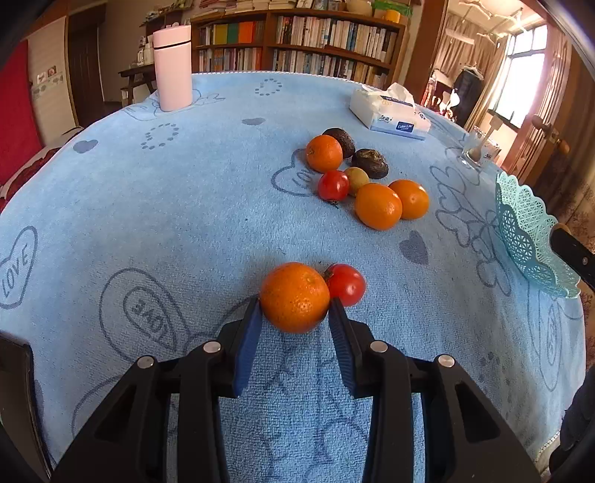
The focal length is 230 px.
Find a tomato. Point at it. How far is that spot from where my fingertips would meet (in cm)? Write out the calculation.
Where the fingertips would meet: pixel (294, 304), depth ~ 13.1 cm
Tomato: pixel (346, 284), depth ~ 13.0 cm
Ahead = object depth - fingertip depth = 13.0 - 13.1 = -0.1 cm
Right of the fingertips ~ 3.0 cm
Down from the fingertips ~ -1.2 cm
Total distance = sqrt(ahead**2 + right**2 + down**2) = sqrt((-0.1)**2 + 3.0**2 + (-1.2)**2) = 3.2 cm
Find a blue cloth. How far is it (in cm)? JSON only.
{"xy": [149, 223], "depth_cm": 15.6}
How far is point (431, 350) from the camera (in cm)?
12.6
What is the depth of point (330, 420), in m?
0.095
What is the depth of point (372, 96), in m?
0.299
